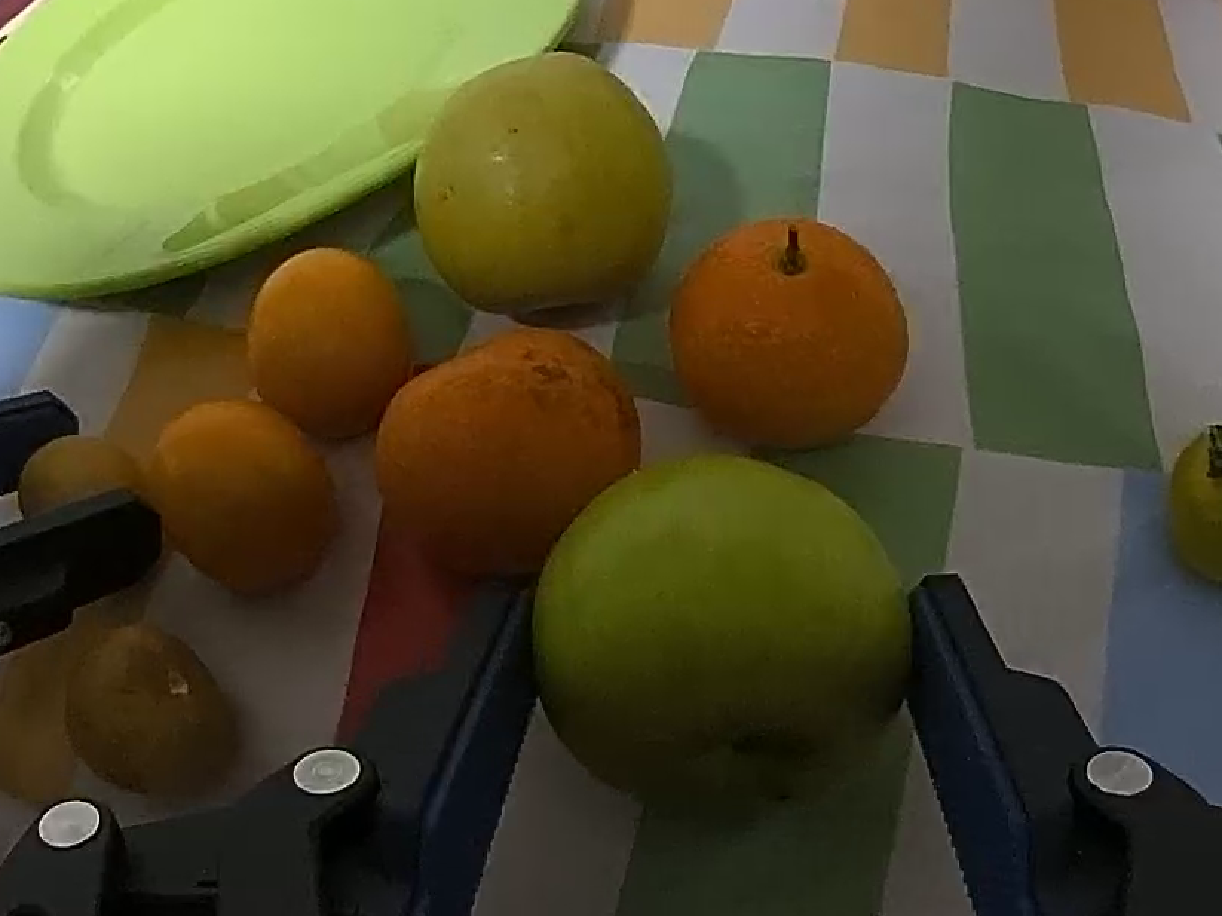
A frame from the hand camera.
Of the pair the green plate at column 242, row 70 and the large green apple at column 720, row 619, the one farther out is the green plate.
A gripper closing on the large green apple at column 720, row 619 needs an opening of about 1.8 in.
